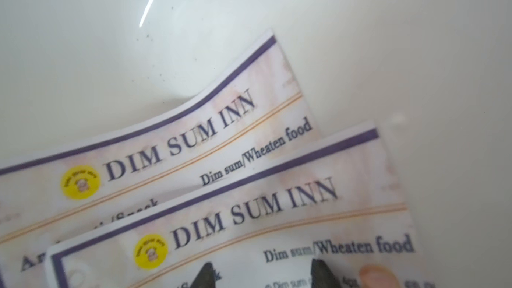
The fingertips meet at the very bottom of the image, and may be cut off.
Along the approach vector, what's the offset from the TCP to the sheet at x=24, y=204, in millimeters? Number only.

11

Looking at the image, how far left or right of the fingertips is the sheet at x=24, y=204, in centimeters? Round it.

9 left

